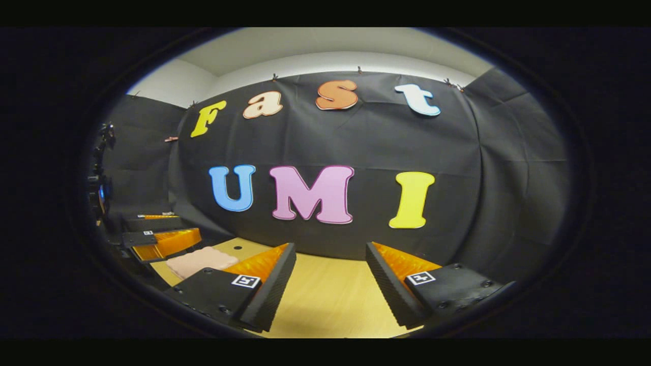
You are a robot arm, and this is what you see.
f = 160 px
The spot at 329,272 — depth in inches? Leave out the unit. 24.3
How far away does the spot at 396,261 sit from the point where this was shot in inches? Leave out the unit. 4.0
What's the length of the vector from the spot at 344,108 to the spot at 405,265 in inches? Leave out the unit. 25.6
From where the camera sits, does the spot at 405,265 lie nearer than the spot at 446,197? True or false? true
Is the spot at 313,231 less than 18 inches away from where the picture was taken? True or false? false
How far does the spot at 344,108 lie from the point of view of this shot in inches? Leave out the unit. 21.1
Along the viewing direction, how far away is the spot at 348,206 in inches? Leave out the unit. 24.1
